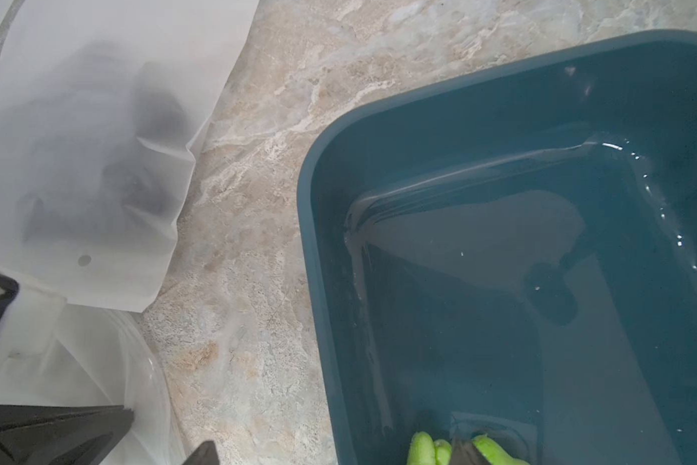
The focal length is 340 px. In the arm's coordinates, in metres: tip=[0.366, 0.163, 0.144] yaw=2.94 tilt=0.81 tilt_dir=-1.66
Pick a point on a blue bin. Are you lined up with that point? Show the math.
Blue bin: pixel (563, 218)
Spot straight below the gripper: (351, 431)
Gap right in the image: about 0.141 m
Gap up in the image: about 0.120 m
Image right, in the arm's axes = (cos(yaw), sin(yaw)) = (cos(2.94), sin(2.94)) = (-0.980, 0.200)
Image up, in the arm's axes = (-sin(yaw), cos(yaw)) = (-0.200, -0.980)
Move = gap right * image right + gap up * image up = 0.141 * (-0.980, 0.200) + 0.120 * (-0.200, -0.980) = (-0.162, -0.089) m
Goal = tip + move = (0.366, 0.163) + (-0.162, -0.089) = (0.204, 0.074) m
Distance to move = sqrt((-0.162)^2 + (-0.089)^2) = 0.185 m
Lined up (within 0.02 m)? 0.185 >= 0.02, so no
